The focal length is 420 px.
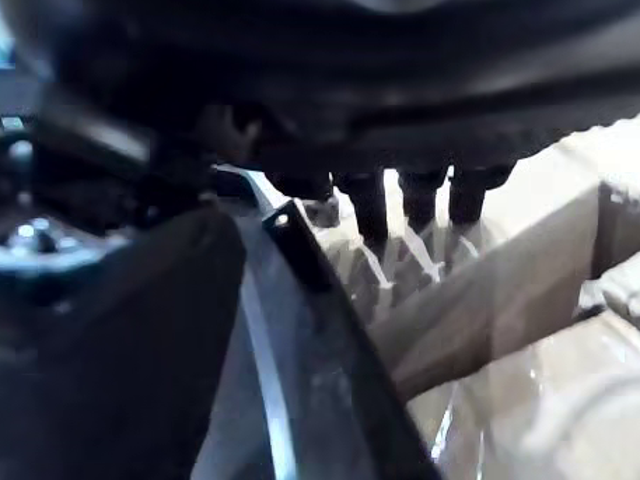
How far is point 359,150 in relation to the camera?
6.7 cm

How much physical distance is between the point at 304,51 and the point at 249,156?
0.021m

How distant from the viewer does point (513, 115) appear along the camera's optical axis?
0.059m

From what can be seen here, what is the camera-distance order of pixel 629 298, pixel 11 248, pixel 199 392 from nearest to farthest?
pixel 11 248
pixel 199 392
pixel 629 298

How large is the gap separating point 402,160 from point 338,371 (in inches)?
2.31

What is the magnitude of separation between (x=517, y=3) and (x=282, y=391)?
97 mm

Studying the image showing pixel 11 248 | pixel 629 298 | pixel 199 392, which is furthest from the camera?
pixel 629 298

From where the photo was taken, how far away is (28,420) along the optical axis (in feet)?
0.151

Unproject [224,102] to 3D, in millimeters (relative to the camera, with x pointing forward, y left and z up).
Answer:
(58, 12, 18)

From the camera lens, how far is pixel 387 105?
0.189ft

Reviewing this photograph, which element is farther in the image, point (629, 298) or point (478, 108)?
point (629, 298)

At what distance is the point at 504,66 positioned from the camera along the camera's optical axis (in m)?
0.052

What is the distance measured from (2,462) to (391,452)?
2.78 inches

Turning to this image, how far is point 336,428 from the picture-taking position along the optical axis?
0.317 ft

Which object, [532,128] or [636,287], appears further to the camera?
[636,287]

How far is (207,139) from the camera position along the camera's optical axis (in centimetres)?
6.3

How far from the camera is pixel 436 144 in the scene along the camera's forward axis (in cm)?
6.6

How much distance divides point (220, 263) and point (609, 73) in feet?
0.194

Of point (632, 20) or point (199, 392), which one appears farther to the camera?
point (199, 392)

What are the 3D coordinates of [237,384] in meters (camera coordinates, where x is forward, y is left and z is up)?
(0.130, 0.025, -0.045)

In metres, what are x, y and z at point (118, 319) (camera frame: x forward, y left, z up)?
(0.051, 0.023, -0.009)

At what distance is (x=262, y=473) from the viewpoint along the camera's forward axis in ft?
0.359
